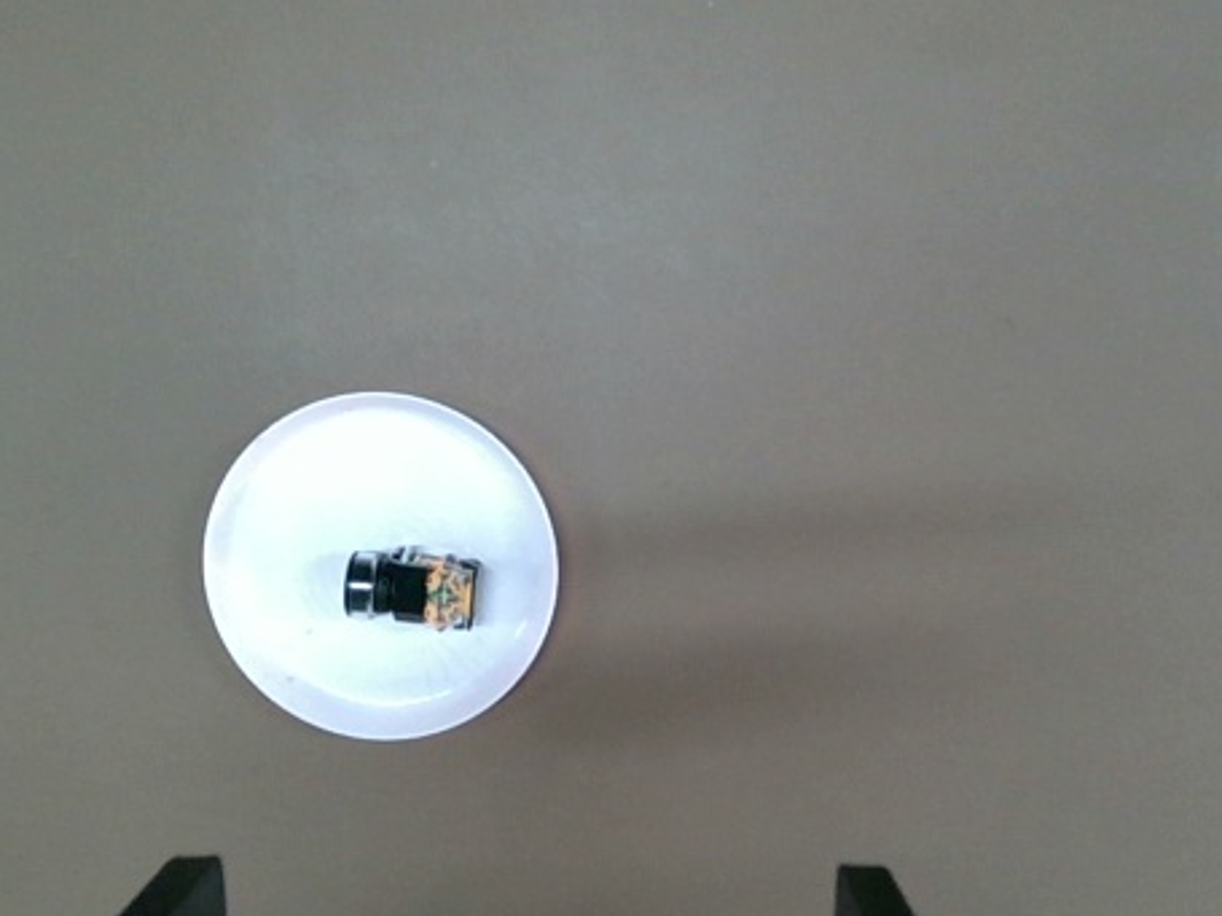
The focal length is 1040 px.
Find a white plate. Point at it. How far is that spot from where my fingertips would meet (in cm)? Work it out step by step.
Where the fingertips would meet: pixel (539, 890), depth ~ 16.4 cm
White plate: pixel (371, 468), depth ~ 55.0 cm
Ahead = object depth - fingertip depth = 55.0 - 16.4 = 38.6 cm
Right of the fingertips ~ -11.4 cm
Down from the fingertips ~ -8.3 cm
Distance = sqrt(ahead**2 + right**2 + down**2) = sqrt(38.6**2 + (-11.4)**2 + (-8.3)**2) = 41.1 cm
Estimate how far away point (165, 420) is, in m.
0.55
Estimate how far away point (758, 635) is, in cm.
56.6
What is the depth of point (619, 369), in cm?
54.6
